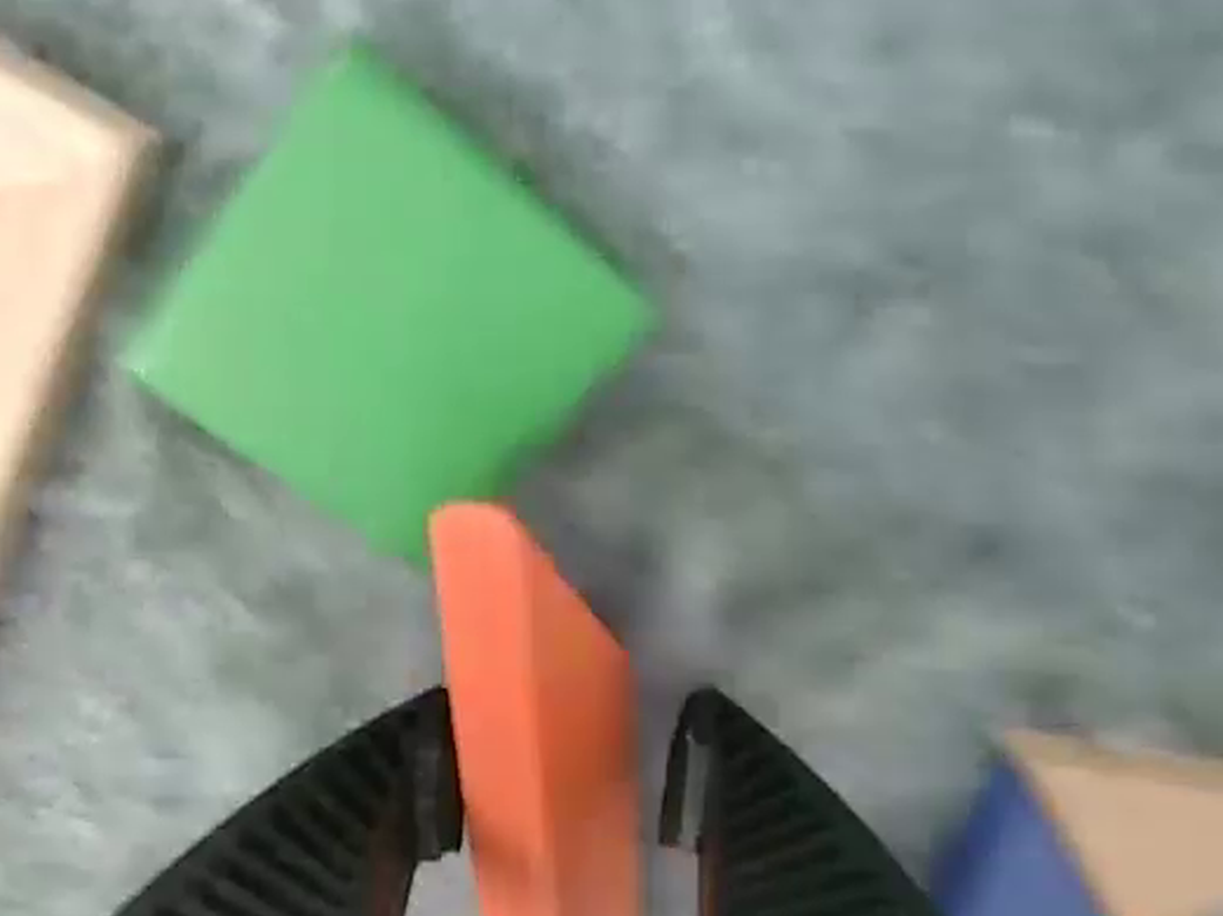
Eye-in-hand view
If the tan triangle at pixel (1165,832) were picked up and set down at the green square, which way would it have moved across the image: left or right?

Left

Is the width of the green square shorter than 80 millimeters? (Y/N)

Y

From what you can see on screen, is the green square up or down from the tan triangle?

Up

